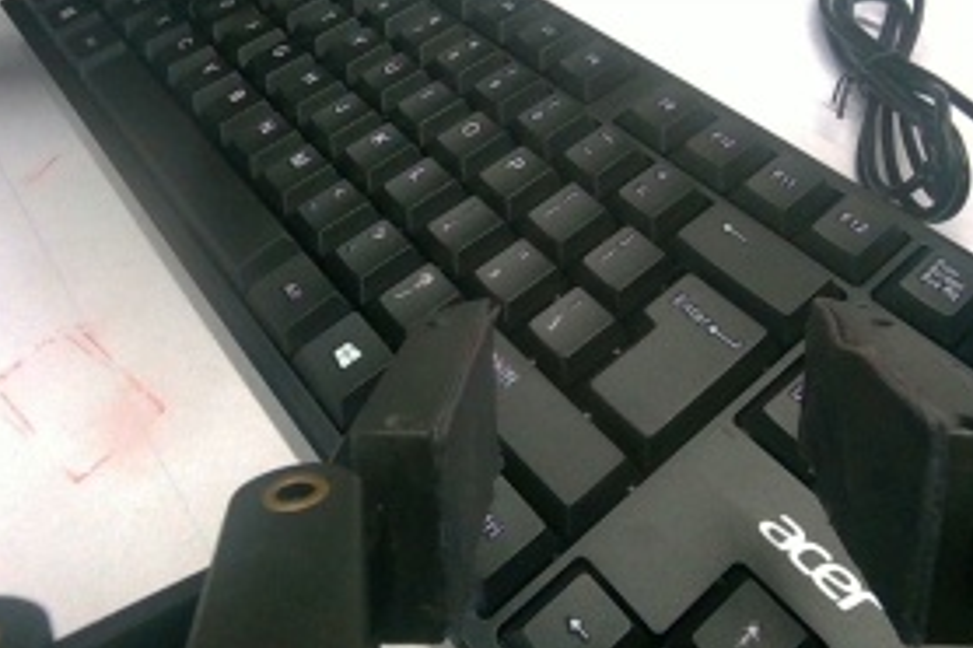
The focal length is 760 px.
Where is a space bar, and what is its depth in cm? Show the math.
Position in the image: (246, 239)
Edge pixels: (162, 187), (210, 147)
Apparent size = sqrt((210 - 162)^2 + (187 - 147)^2) = 62 px
True size: about 1.6 cm
Depth = focal length * true size / apparent size = 760 * 1.6 / 62 = 19.6 cm
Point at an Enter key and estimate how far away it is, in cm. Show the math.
Position in the image: (691, 366)
Edge pixels: (610, 432), (734, 308)
Apparent size = sqrt((734 - 610)^2 + (432 - 308)^2) = 175 px
True size: about 3.5 cm
Depth = focal length * true size / apparent size = 760 * 3.5 / 175 = 15.2 cm
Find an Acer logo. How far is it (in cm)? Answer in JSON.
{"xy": [834, 579], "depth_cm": 12.3}
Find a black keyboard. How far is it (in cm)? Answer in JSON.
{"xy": [397, 148], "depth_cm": 19.1}
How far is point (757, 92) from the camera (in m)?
0.23
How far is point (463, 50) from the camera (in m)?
0.21
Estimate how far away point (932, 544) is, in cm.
7.3
